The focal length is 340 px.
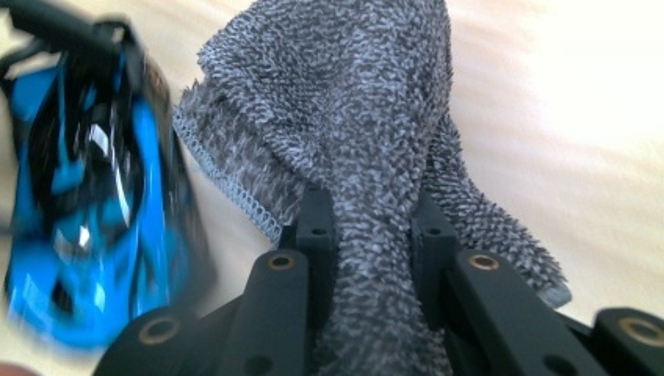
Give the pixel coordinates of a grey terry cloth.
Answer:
[353, 133]

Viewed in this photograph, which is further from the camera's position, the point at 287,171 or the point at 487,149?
the point at 487,149

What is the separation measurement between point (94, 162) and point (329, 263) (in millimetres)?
119

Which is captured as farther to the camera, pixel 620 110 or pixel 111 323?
pixel 620 110

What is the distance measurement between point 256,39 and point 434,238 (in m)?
0.082

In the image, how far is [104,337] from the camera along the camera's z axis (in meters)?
0.117

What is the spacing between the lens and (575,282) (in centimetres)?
12.5

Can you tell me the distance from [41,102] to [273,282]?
0.522 feet

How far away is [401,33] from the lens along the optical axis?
0.089 meters

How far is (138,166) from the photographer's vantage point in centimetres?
13.6

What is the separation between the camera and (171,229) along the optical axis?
0.423ft

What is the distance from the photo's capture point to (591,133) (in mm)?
148

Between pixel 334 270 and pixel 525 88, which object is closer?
pixel 334 270

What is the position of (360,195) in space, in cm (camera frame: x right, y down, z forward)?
(0.7, 0.2, 7.9)

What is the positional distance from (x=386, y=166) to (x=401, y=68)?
0.027 meters

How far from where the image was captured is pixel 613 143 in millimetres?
145

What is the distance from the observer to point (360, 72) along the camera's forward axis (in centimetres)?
9.0

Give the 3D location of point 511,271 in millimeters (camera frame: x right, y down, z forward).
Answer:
(34, 16, 64)
